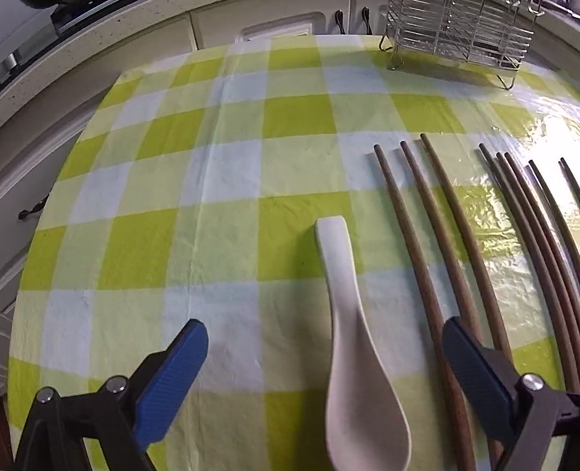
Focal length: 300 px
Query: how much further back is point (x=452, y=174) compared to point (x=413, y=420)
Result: The offset in depth of point (x=452, y=174) relative to point (x=413, y=420) is 2.9 inches.
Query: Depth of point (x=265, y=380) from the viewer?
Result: Point (x=265, y=380) has a depth from the camera of 5.2 inches.
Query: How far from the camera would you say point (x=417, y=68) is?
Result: Point (x=417, y=68) has a depth from the camera of 10.6 inches.
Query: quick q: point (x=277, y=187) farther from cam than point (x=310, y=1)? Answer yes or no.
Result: no
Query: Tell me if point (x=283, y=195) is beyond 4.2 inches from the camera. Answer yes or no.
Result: yes
